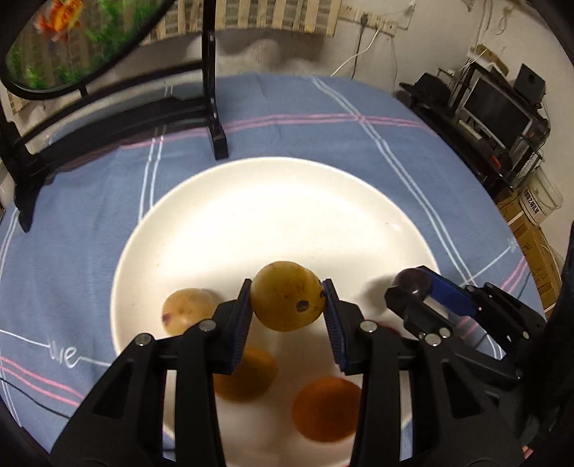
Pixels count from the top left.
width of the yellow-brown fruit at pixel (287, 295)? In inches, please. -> Around 1.4 in
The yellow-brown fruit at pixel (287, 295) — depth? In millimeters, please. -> Around 96 mm
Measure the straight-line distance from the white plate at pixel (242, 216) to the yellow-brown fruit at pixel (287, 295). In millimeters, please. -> Around 110 mm
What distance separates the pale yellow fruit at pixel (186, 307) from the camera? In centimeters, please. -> Around 11.7 cm
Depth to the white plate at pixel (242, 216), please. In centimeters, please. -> Around 19.1 cm
